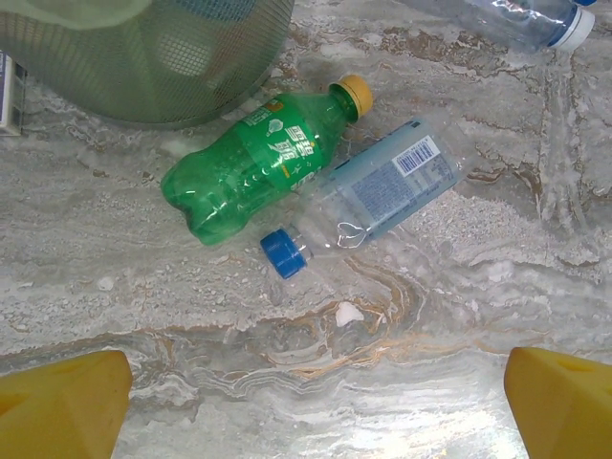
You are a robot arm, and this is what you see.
[request] Which way in the image, up or down, should the robot move the blue cap located at 281,251 to put it at the green bottle?
[reply] up
[request] Is the green bottle to the right of the gripper?
[reply] no
[request] Does the gripper lie to the right of the blue cap located at 281,251 in the frame?
[reply] yes
[request] fingertips past the blue cap located at 281,251 after moving the gripper 10 cm forward?
[reply] no
